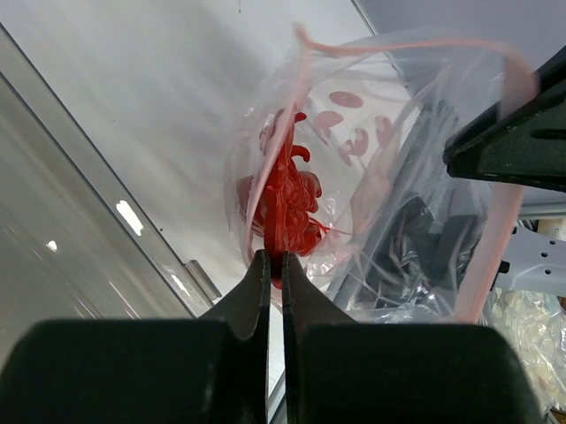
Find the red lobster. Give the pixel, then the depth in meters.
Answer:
[285,194], 0.152 meters

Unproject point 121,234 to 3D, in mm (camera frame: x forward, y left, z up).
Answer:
(296, 140, -17)

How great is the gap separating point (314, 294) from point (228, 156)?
0.282 m

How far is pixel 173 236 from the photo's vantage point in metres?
0.323

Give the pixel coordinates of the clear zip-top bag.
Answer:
(398,168)

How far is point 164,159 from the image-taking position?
1.056 ft

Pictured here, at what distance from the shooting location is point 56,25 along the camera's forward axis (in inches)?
10.86

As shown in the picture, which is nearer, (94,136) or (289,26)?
(94,136)

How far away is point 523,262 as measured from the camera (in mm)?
364

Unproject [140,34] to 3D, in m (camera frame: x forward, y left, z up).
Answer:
(0.314, 0.133, 0.167)

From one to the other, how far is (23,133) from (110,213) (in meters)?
0.085

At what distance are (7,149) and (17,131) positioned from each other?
0.016 m

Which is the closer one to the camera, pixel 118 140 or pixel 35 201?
pixel 35 201

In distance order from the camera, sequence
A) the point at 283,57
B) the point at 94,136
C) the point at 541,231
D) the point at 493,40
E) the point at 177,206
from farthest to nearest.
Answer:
1. the point at 541,231
2. the point at 493,40
3. the point at 283,57
4. the point at 177,206
5. the point at 94,136

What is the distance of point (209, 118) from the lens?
35.0 cm

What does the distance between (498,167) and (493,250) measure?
66mm

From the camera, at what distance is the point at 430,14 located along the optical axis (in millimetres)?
523

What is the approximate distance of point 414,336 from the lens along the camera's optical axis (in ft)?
0.109

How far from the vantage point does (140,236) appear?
1.000 ft
